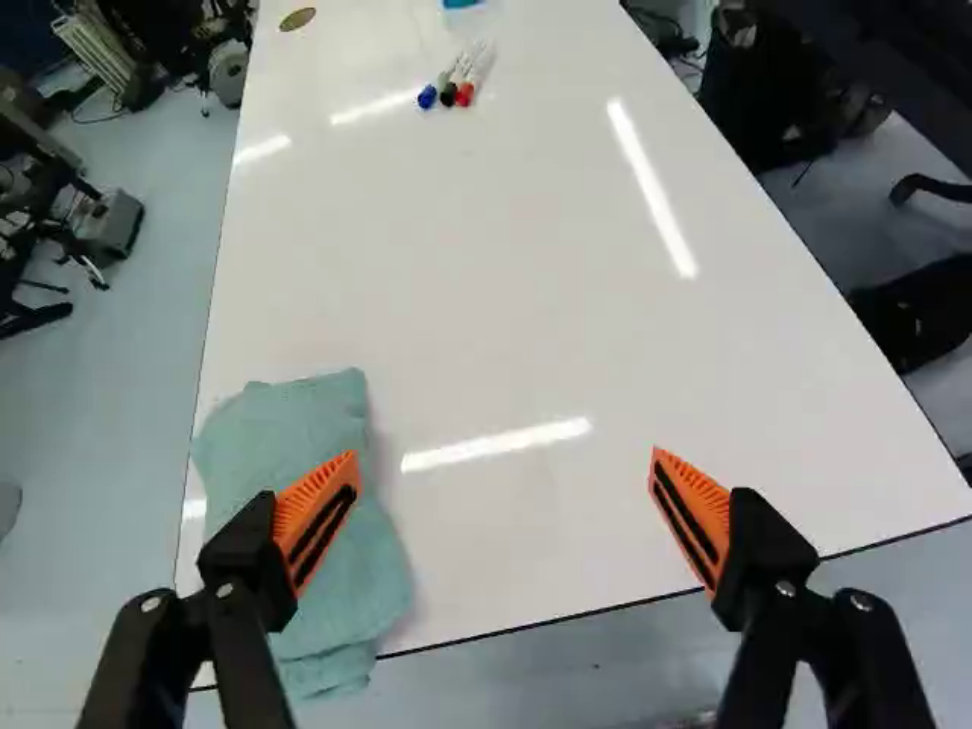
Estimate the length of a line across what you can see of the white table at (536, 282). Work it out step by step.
Physical size ≈ 60.1 cm
Edge pixels: (205, 353), (792, 229)
Size in the image = √((792 − 205)² + (353 − 229)²) = 600 px
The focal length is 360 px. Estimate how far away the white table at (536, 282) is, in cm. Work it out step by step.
Distance = focal length × physical size ÷ size in the image = 360 × 60.1 ÷ 600 = 36.1 cm
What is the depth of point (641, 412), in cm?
28.5
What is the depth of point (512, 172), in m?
0.41
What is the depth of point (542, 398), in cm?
30.6
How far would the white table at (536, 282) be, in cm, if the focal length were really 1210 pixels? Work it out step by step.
Distance = focal length × physical size ÷ size in the image = 1210 × 60.1 ÷ 600 = 121.2 cm
